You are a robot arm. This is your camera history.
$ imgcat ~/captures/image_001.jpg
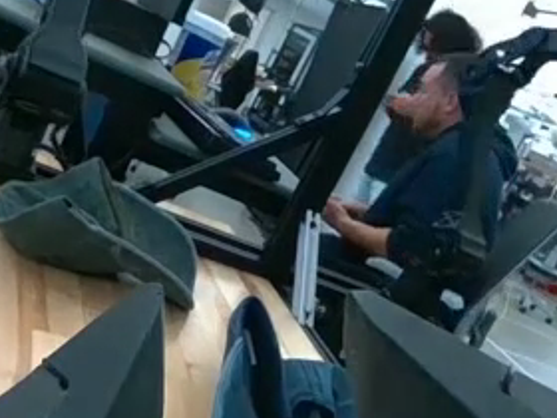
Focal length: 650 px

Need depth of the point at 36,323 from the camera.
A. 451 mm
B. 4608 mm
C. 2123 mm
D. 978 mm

A

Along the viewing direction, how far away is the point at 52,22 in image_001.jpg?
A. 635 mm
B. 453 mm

A

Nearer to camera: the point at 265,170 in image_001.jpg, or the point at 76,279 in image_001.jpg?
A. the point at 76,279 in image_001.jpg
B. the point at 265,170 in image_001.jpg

A

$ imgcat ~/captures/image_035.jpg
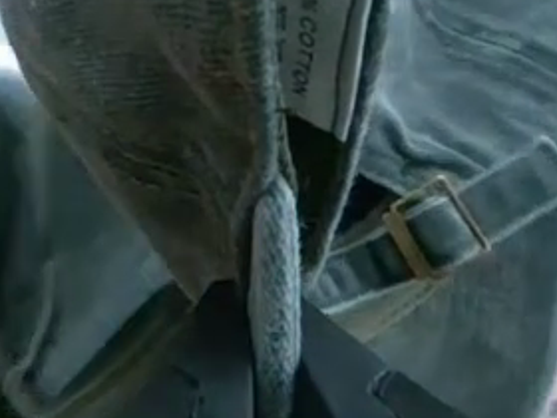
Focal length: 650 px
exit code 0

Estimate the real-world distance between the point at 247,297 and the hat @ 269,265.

6 mm

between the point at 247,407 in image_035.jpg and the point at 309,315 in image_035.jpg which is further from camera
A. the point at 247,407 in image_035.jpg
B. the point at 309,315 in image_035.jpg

B

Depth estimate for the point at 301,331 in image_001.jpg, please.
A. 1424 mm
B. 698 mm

B

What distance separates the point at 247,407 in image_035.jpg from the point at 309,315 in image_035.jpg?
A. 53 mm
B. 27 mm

B

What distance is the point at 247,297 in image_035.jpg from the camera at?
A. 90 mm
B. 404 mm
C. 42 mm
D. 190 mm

A

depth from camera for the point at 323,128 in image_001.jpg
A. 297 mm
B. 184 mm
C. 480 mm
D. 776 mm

D

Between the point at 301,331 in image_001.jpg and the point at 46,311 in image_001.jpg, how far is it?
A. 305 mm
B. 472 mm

A

